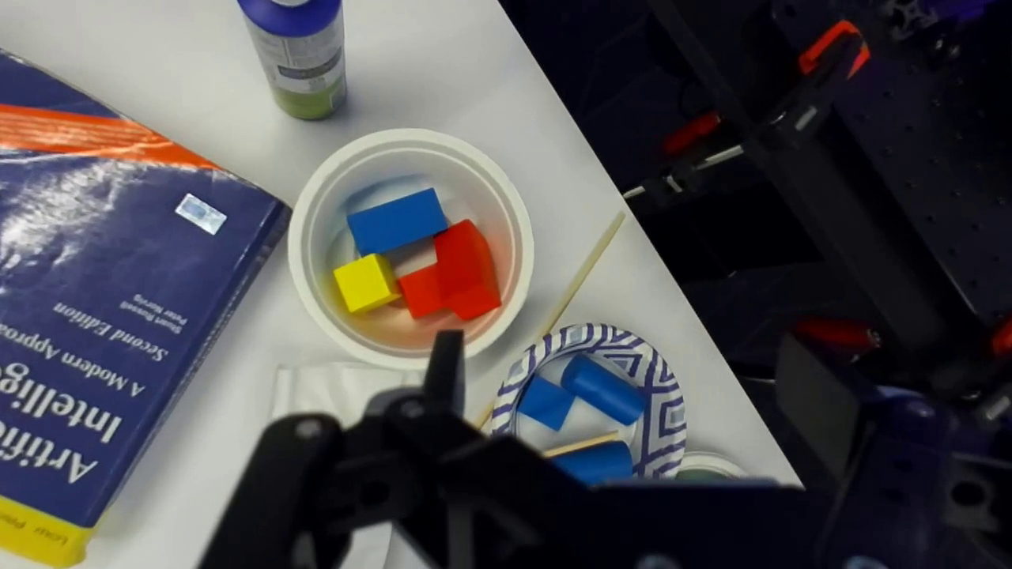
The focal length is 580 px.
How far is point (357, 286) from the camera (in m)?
0.375
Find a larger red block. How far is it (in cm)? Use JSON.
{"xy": [468, 269], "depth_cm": 38.4}
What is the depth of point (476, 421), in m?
0.432
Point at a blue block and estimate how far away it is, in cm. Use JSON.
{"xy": [397, 221], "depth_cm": 38.8}
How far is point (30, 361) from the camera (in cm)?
32.4
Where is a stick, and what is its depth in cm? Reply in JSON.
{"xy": [581, 445], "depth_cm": 43.5}
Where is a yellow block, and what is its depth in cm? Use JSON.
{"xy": [365, 284], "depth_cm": 37.5}
